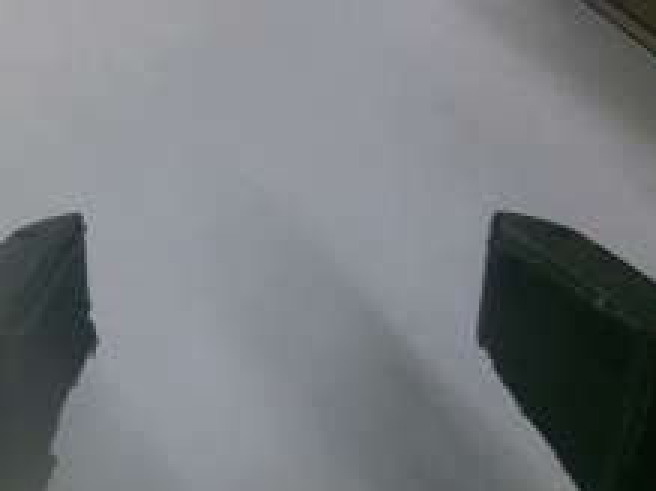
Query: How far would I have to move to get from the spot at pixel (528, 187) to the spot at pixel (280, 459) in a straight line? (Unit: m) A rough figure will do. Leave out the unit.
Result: 0.09
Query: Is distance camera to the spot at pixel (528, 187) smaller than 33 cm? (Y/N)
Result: Y
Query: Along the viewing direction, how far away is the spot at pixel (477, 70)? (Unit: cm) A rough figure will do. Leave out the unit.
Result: 18
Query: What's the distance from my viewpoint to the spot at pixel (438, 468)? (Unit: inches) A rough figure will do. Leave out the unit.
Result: 5
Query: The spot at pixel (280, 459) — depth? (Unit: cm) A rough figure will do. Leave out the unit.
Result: 14
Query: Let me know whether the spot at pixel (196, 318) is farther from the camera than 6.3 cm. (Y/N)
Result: Y
